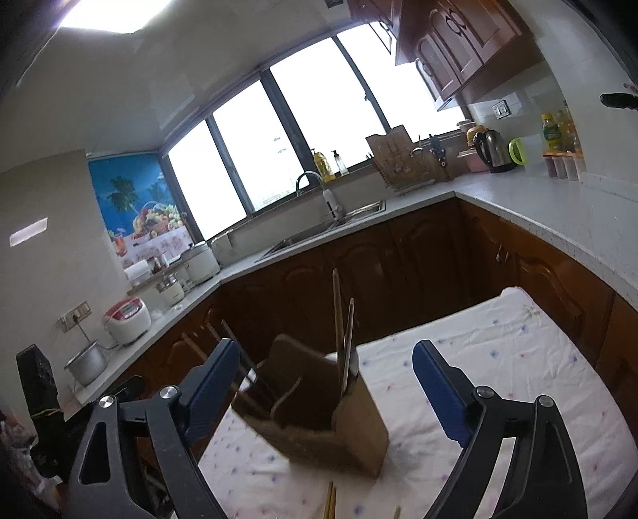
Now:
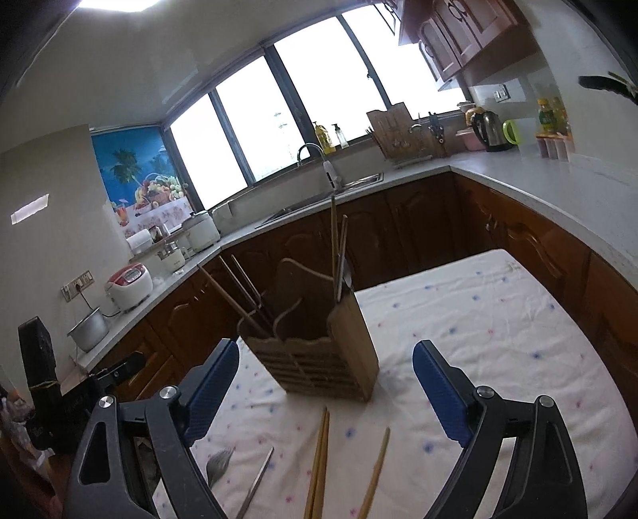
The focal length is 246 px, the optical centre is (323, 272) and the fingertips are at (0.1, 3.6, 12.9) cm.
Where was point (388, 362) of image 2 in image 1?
[399, 433]
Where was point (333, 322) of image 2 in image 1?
[339, 415]
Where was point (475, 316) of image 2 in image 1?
[494, 376]
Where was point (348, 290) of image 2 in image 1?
[354, 377]
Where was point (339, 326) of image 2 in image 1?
[346, 418]
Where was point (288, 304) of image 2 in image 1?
[287, 383]
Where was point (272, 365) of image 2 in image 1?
[273, 442]
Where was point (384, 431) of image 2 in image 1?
[394, 509]
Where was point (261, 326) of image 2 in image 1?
[258, 402]
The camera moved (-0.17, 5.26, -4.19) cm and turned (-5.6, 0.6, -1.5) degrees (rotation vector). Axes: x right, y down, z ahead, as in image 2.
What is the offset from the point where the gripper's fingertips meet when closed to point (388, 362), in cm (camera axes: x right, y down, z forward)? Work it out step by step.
In image 1: (399, 433)
Lens distortion: too large to triangulate
Estimated depth ≈ 29.8 cm
Right of the camera ≈ 8.5 cm
Down from the camera ≈ 11.6 cm
From the fingertips = (right, down, depth) − fingertips = (8.5, 11.6, 29.8) − (0.1, 3.6, 12.9) = (8.4, 8.0, 16.9) cm
Between the fingers? no
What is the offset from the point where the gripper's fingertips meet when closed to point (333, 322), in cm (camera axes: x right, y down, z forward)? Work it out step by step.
In image 1: (339, 415)
Lens distortion: too large to triangulate
Estimated depth ≈ 21.8 cm
Right of the camera = (x − centre x) × depth ÷ focal length = (333 − 323) × 21.8 ÷ 246 = 0.9 cm
Down from the camera = (y − centre y) × depth ÷ focal length = (322 − 272) × 21.8 ÷ 246 = 4.4 cm
From the fingertips = (right, down, depth) − fingertips = (0.9, 4.4, 21.8) − (0.1, 3.6, 12.9) = (0.8, 0.8, 8.9) cm
Between the fingers? no
